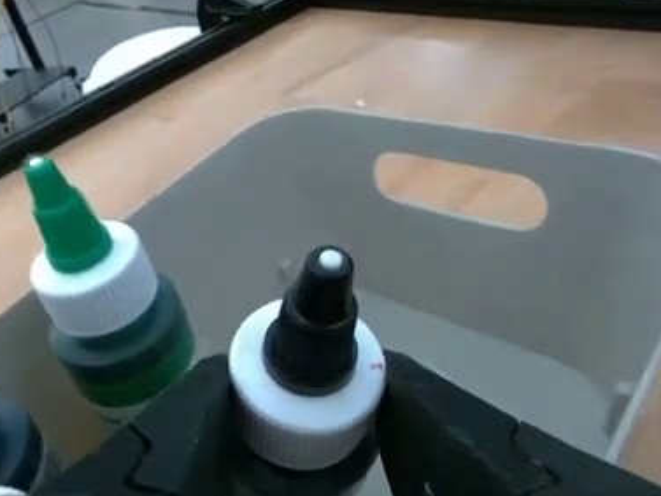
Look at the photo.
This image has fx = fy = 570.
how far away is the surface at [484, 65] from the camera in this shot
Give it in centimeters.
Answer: Estimated at 32.6 centimeters.
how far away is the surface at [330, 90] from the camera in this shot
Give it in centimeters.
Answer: Estimated at 33.3 centimeters.
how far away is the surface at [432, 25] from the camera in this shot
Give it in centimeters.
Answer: Estimated at 37.7 centimeters.
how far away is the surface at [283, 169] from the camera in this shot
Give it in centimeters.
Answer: Estimated at 21.3 centimeters.
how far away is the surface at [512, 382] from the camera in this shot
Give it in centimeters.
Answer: Estimated at 18.3 centimeters.
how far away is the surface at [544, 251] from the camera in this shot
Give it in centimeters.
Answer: Estimated at 18.7 centimeters.
